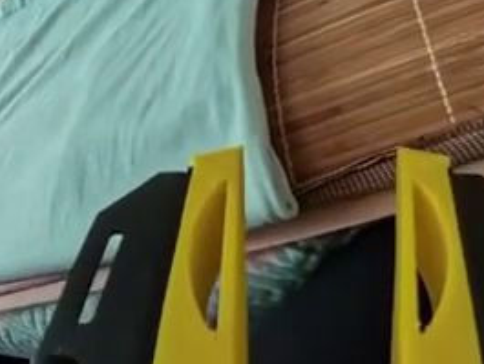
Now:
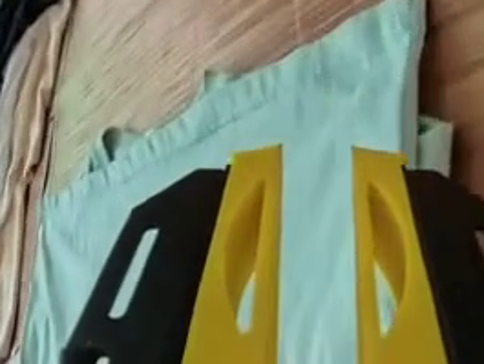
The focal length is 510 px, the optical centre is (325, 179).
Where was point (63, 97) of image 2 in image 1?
out of view
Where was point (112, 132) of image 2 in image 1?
out of view
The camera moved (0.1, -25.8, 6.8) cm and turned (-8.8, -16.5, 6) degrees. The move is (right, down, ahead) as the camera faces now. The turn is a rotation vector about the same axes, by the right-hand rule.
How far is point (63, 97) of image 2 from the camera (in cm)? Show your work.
In image 1: out of view, so can't triangulate
Depth ≈ 72.0 cm
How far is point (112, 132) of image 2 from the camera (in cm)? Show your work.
In image 1: out of view, so can't triangulate
Depth ≈ 51.5 cm
